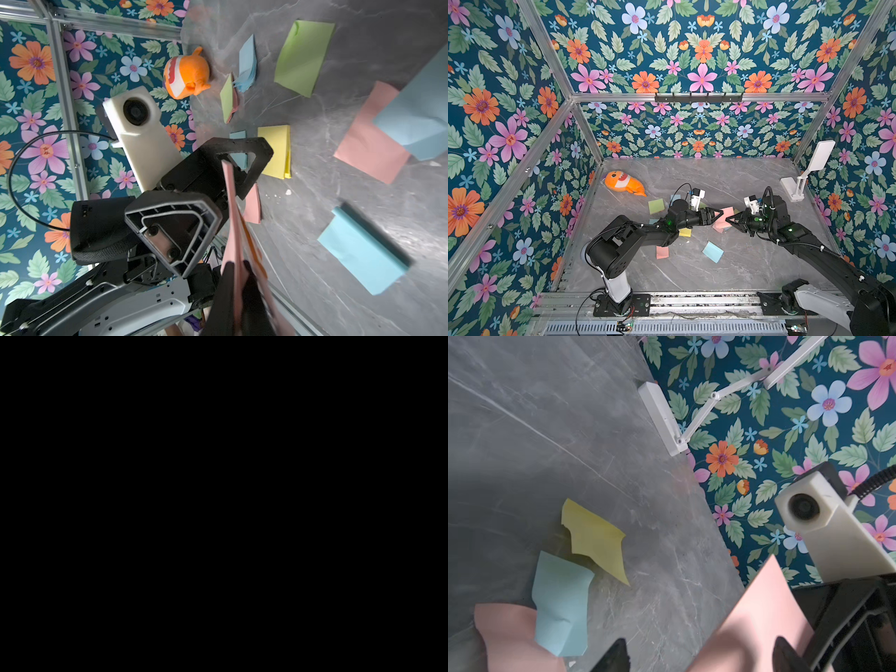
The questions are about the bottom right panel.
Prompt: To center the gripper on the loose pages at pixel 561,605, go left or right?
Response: Left

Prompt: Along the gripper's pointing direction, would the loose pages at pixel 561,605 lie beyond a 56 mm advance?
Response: Yes

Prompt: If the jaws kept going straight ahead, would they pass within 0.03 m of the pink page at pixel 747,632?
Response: Yes

